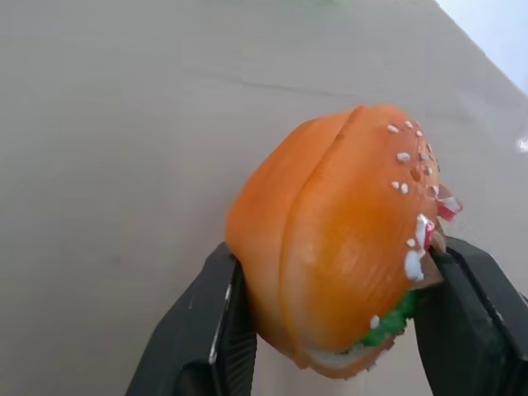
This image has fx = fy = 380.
Am I right that the snack at (332, 228) is wider than 23 mm? (yes/no)
Yes

Tell me the actual length of the snack at (332, 228). (in millimetres) Tell me briefly.
Maybe 56 mm.

